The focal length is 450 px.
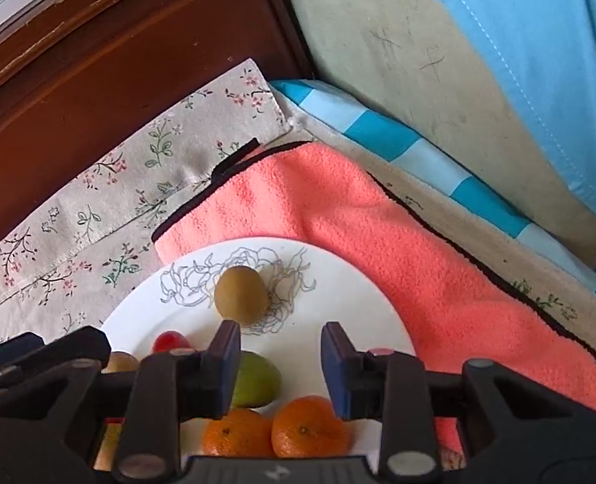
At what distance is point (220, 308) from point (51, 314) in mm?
181

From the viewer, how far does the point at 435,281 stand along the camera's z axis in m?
0.208

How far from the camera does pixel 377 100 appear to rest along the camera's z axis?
0.362 meters

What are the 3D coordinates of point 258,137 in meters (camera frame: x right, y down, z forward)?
(-0.033, -0.088, 0.377)

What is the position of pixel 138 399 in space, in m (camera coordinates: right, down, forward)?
(-0.028, 0.029, 0.075)

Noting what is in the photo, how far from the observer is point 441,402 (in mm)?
89

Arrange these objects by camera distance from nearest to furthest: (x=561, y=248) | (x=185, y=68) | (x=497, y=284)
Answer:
(x=497, y=284)
(x=561, y=248)
(x=185, y=68)

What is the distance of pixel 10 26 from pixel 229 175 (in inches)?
9.12

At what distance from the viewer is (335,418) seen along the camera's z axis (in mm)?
174

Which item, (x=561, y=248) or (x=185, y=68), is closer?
(x=561, y=248)

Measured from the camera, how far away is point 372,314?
0.684 feet

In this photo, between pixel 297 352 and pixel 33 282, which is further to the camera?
pixel 33 282

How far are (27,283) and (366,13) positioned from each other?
360mm

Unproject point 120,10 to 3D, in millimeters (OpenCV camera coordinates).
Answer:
(-141, -186, 313)

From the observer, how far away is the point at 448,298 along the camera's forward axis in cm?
20.2

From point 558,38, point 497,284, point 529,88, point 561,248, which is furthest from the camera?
point 561,248

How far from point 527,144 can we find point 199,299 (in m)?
0.200

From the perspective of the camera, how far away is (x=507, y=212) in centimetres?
25.2

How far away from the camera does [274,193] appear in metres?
0.272

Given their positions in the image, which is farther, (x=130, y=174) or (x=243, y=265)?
(x=130, y=174)

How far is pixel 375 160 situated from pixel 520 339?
183 mm

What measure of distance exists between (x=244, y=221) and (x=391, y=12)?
0.523 ft

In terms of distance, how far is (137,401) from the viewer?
0.075m
